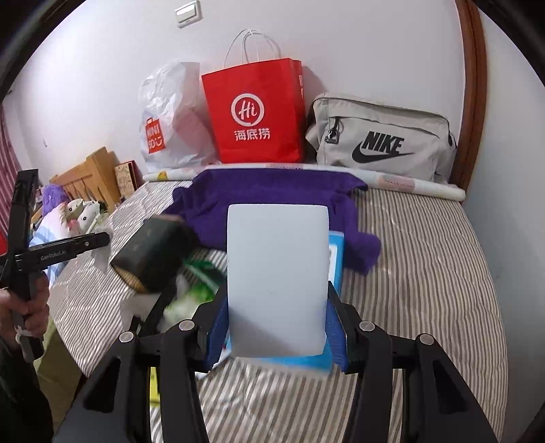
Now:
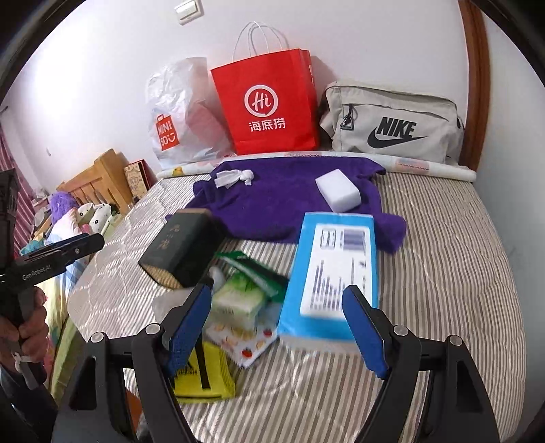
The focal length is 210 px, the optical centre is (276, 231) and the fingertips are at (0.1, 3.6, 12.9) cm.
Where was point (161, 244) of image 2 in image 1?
[132, 248]
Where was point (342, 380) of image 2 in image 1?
[297, 402]
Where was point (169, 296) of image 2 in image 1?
[137, 300]
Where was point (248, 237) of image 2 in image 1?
[220, 247]
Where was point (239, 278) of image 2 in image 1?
[201, 288]
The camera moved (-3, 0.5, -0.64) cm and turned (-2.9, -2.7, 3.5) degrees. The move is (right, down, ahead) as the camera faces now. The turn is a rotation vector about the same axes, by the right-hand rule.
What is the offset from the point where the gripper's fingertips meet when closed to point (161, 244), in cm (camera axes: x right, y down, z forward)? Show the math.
Same point in image 1: (132, 248)
Lens distortion: too large to triangulate
Depth ~ 26.9 cm
Right of the camera ~ -16.6 cm
Down from the camera ~ 2.0 cm
Offset = (right, down, depth) - fingertips = (-16.6, 2.0, 26.9) - (0.1, 3.6, 12.9) = (-16.7, -1.6, 14.0) cm
Between the fingers? no
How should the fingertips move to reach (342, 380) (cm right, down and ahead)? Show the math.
Same point in image 1: (297, 402)
Lens distortion: too large to triangulate
Depth ~ 16.7 cm
Right of the camera ~ 6.7 cm
Down from the camera ~ 15.3 cm
Offset = (right, down, depth) - fingertips = (6.7, 15.3, 16.7) - (0.1, 3.6, 12.9) = (6.6, 11.7, 3.8) cm
Between the fingers? no
